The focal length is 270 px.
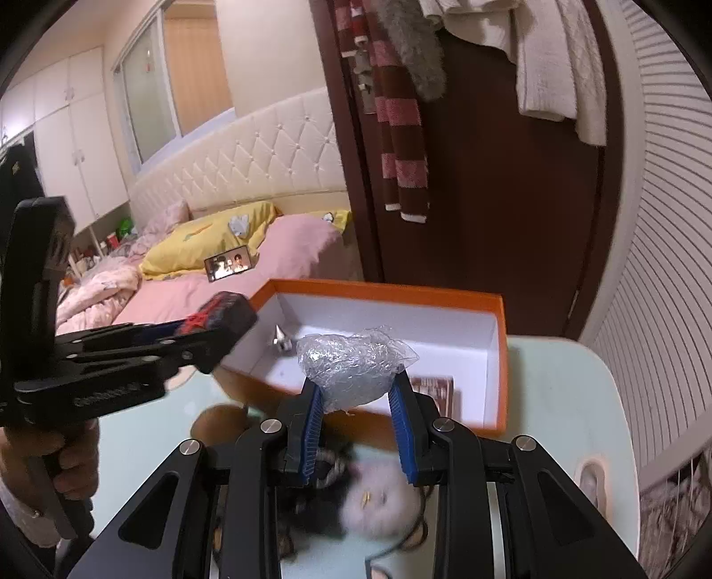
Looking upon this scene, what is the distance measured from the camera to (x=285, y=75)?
0.614 meters

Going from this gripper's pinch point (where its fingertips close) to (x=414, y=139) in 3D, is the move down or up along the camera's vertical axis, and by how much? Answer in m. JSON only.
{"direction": "up", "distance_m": 0.404}

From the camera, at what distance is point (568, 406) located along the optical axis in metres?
0.175

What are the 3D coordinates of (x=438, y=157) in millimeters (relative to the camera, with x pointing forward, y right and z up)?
(615, 213, 372)

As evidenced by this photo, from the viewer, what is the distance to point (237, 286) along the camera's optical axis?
0.642 m

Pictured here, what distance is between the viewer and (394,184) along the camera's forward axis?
2.066 ft

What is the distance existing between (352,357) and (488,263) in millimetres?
759

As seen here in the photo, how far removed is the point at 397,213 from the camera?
0.773 meters

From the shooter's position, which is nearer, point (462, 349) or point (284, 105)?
point (462, 349)

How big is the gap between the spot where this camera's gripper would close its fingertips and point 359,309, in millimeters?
151

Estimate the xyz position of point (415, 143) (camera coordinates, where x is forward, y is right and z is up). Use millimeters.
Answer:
(539, 135, 359)

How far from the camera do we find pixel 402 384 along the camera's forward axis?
9.9 centimetres

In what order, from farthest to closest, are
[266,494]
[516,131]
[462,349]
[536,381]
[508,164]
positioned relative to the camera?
[508,164], [516,131], [462,349], [536,381], [266,494]

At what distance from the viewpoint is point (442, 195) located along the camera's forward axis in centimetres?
68.0

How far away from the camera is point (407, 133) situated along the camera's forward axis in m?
0.525

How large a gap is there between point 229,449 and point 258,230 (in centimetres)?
84.4

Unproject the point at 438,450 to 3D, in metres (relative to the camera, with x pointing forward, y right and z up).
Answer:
(0.069, 0.024, -0.043)

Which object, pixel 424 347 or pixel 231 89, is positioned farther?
pixel 231 89

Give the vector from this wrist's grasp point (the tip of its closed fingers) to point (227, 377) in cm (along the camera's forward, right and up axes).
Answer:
(7.5, -10.8, -2.6)

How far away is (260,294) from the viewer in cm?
28.3

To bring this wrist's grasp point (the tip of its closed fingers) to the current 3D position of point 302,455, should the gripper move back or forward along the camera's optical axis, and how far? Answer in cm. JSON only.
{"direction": "back", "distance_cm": 6.1}

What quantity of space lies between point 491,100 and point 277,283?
633 millimetres

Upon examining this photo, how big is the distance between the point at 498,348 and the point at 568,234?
64.1 cm

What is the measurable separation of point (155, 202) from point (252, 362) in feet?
5.438

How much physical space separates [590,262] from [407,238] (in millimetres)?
572

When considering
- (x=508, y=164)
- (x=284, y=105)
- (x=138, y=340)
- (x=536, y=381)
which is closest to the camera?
(x=138, y=340)

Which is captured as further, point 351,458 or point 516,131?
point 516,131
